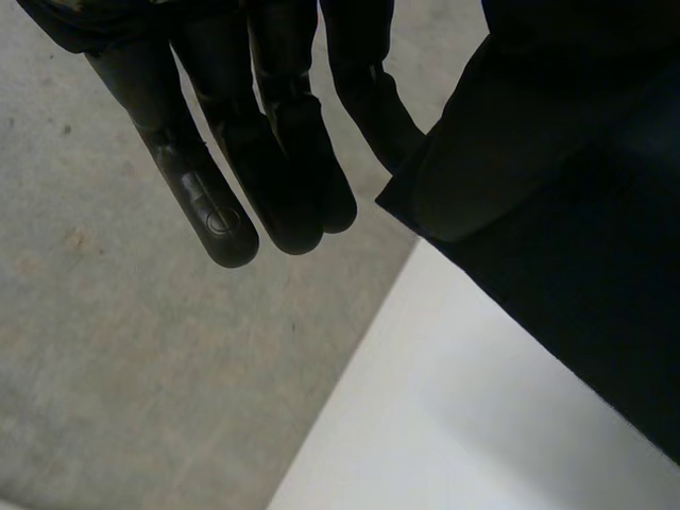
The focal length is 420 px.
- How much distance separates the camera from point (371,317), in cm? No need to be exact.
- Its depth is about 64 centimeters.
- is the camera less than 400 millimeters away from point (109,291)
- nope
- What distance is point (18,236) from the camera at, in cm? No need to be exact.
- 52 centimeters from the camera.
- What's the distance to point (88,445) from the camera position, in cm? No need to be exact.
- Estimated at 55 centimeters.
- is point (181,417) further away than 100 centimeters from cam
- nope
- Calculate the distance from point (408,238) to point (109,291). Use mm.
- ~429 millimeters
